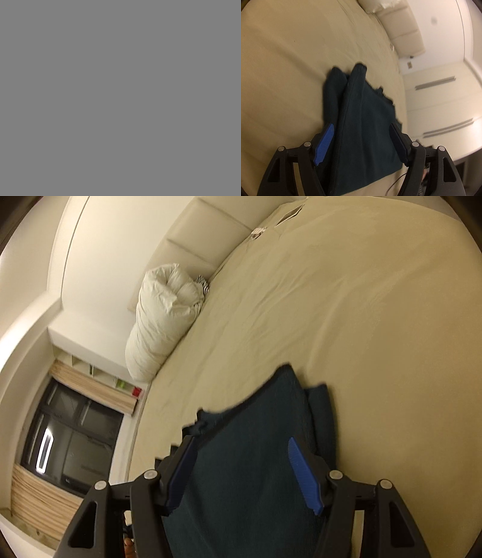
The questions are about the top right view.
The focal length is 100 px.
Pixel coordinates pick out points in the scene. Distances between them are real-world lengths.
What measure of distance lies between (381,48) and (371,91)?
0.487m

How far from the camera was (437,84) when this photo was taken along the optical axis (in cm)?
159.2

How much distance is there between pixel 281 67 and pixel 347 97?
12.3cm

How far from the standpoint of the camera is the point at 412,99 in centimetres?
182.0

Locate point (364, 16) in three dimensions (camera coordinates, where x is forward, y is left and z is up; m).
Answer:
(0.552, -0.024, 0.612)

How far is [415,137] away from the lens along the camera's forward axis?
54.58 inches

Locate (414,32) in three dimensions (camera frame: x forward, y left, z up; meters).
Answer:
(1.176, -0.864, 1.073)

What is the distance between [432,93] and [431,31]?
4.014 ft

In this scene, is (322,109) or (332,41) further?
(332,41)

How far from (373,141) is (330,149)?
0.133 m

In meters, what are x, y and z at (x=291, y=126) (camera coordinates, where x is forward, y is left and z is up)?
(0.094, 0.087, -0.035)

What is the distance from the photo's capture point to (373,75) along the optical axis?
14.40 inches

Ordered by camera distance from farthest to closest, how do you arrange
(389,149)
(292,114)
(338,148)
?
(389,149), (338,148), (292,114)

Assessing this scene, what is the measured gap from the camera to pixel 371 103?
26.8cm

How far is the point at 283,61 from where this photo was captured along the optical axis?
9.7cm

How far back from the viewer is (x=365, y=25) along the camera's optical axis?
49.2 centimetres

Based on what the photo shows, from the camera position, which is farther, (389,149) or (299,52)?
(389,149)

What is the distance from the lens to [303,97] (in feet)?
0.397

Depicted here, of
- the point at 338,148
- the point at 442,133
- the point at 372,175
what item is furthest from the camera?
the point at 442,133

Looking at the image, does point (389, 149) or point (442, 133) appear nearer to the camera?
point (389, 149)

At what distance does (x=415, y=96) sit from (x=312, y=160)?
2.099m

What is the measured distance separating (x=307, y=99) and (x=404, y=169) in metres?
0.817

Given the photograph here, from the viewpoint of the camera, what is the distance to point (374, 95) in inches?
11.35
